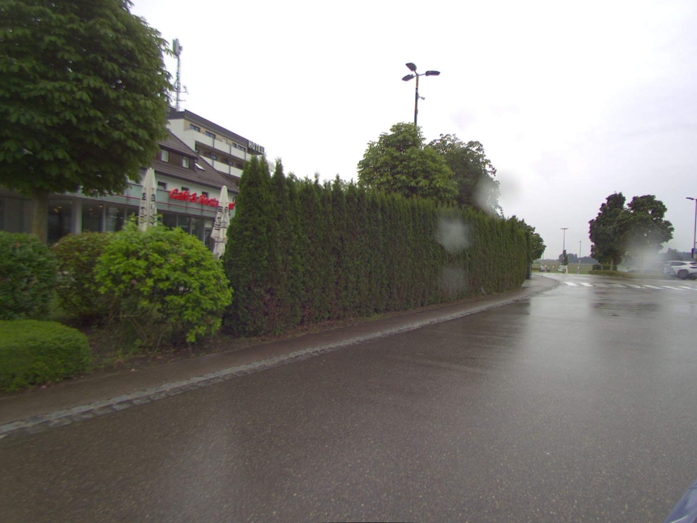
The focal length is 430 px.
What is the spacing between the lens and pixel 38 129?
27.4ft

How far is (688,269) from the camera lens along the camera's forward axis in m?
37.5

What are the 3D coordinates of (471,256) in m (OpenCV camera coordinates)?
(4.25, -0.17, 14.64)

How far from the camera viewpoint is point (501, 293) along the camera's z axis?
54.7ft

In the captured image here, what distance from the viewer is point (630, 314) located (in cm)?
1116

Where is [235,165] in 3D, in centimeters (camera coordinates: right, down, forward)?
(-1819, -1503, 7107)

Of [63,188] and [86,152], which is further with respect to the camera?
[63,188]

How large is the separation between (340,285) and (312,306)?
0.92 meters

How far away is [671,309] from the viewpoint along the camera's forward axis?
39.9 ft

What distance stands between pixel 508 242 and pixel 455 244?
5.50 meters

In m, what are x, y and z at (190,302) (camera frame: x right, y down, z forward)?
(-2.20, 0.55, 6.17)

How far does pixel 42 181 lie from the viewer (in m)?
8.91

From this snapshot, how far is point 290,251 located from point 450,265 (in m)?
6.94

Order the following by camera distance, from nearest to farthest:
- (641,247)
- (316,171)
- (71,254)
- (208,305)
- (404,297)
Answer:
1. (208,305)
2. (71,254)
3. (316,171)
4. (404,297)
5. (641,247)

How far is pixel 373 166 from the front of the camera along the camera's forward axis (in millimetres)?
17561

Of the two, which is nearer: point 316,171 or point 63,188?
point 316,171

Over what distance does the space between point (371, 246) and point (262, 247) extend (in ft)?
10.8

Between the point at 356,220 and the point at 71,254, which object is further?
the point at 356,220

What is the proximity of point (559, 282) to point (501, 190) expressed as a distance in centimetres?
674

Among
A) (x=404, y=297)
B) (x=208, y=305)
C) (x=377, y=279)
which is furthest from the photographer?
(x=404, y=297)

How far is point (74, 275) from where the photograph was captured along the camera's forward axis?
7278 mm

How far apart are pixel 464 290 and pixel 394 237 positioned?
478 centimetres

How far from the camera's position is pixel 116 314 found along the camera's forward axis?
6.20 meters
